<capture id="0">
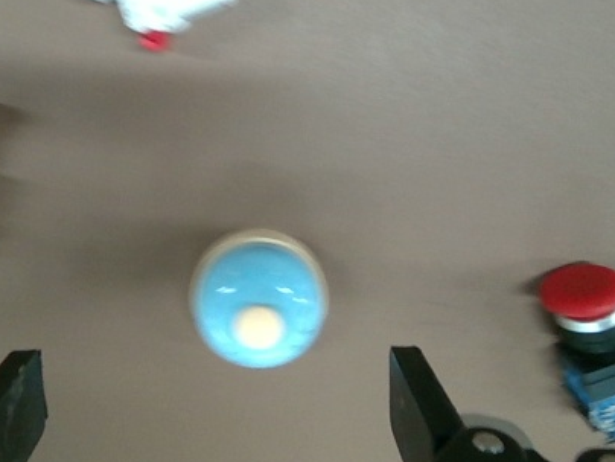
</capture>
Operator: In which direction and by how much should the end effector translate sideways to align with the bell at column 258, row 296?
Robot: Right 1.3 cm
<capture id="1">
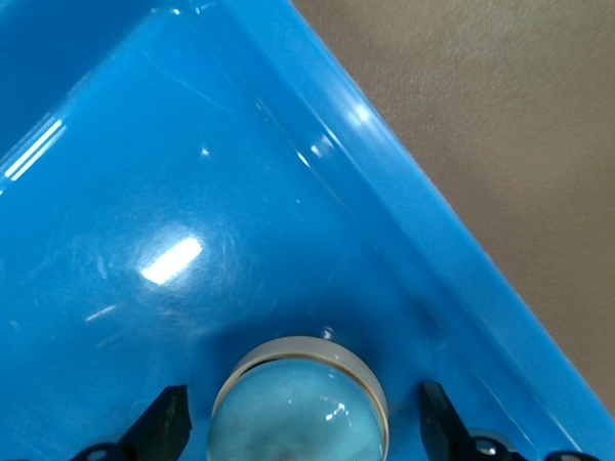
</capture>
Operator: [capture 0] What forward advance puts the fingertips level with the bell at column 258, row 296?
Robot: 10.2 cm
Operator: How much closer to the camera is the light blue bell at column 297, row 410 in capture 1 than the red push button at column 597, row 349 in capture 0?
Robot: 15.5 cm
